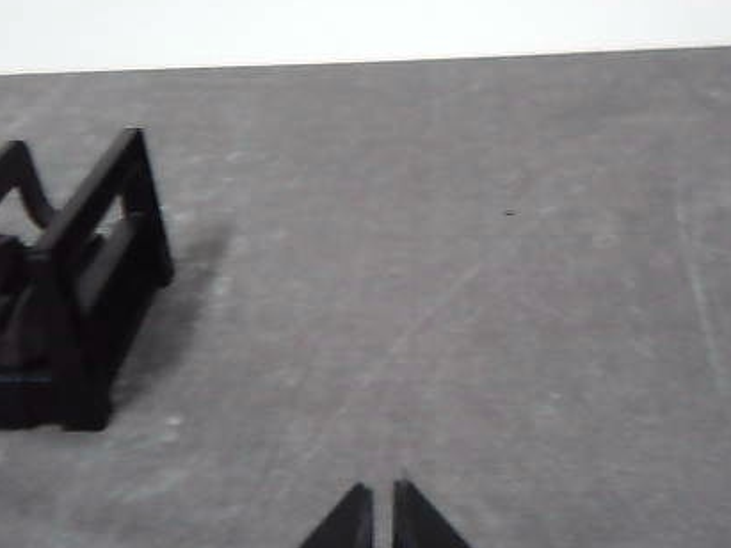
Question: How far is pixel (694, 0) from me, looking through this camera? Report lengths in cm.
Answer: 67.8 cm

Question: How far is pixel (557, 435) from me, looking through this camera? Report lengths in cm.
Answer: 29.6 cm

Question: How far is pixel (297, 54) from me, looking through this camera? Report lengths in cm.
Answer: 70.6 cm

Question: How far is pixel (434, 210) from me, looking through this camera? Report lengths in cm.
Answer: 45.8 cm

